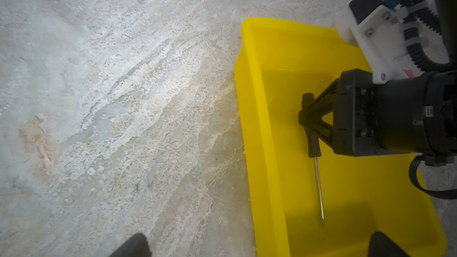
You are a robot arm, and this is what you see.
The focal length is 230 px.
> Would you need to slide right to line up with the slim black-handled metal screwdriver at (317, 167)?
Yes
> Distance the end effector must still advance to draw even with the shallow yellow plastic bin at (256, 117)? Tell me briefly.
It's 0.121 m.
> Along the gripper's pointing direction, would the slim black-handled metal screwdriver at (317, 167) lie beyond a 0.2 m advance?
No
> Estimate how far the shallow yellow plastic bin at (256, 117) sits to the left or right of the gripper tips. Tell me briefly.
From here, 0.001 m left.
